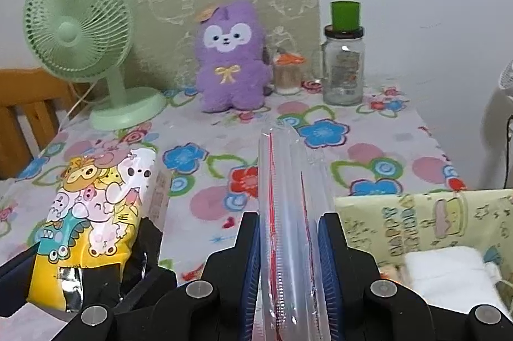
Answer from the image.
**If this picture were projected onto a translucent screen, which side would the mint-green desk fan be on for someone watching from behind it: right or left?**
right

**After a left-right mirror of this image, would the mint-green desk fan sit in the right or left half?**
right

**If a tool sweeps the purple plush animal leftward in the camera image, does the purple plush animal get closer to the green lid?**
no

**Tap the green lid on its left side, camera view. Does the green lid end up closer or farther, relative to the purple plush animal?**
farther

